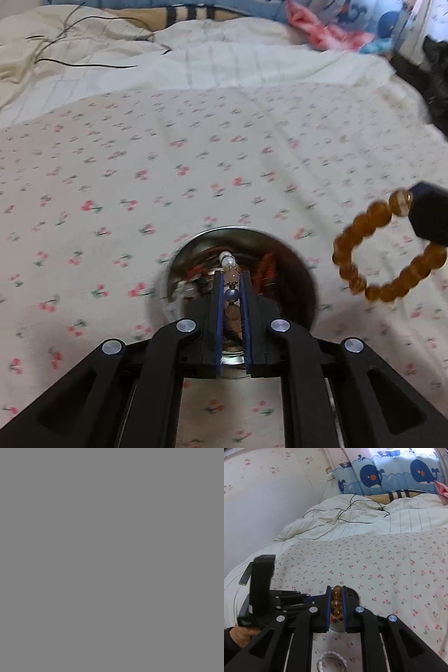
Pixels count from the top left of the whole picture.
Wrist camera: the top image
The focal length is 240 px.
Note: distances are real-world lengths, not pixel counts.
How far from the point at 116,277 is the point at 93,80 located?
403mm

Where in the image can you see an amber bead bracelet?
(350, 237)

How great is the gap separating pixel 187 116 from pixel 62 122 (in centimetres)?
19.6

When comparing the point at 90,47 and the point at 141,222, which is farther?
the point at 90,47

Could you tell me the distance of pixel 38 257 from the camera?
15.4cm

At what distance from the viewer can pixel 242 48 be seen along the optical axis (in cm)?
45.2

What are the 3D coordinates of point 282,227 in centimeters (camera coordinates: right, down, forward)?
(5.7, 0.3, 22.9)

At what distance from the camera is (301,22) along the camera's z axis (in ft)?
2.05

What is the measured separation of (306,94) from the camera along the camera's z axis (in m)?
0.40

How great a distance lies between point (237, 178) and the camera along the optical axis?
0.854 feet

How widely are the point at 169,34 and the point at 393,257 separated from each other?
30.30 inches

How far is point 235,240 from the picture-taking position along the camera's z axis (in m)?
0.17

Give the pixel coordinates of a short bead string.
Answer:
(231,272)

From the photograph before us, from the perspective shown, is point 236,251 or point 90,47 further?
point 90,47

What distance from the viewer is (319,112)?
1.210 ft

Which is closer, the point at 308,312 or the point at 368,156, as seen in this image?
the point at 308,312

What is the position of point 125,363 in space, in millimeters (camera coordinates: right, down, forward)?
(-32, 46, 65)

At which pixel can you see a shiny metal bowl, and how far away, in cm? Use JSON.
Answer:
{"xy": [280, 249], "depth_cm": 16.8}

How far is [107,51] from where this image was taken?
1.401 ft

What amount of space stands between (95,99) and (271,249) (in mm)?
364
